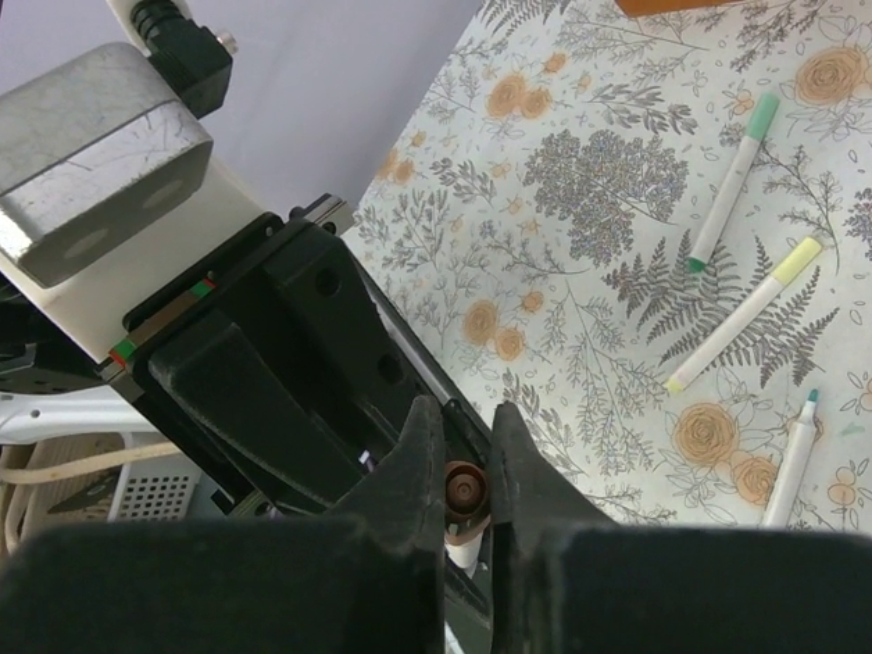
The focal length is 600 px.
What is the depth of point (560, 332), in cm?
46.3
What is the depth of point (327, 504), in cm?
16.8
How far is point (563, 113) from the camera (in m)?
0.513
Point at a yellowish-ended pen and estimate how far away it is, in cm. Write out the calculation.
Location: (743, 313)
Opposite edges: (669, 389), (815, 241)
Size in the image = sqrt((815 - 669)^2 + (389 - 241)^2) = 208 px
Actual size ≈ 12.2 cm
Distance = focal length * actual size / size in the image = 600 * 12.2 / 208 = 35.2 cm
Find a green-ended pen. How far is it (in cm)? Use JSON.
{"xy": [733, 182], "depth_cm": 39.0}
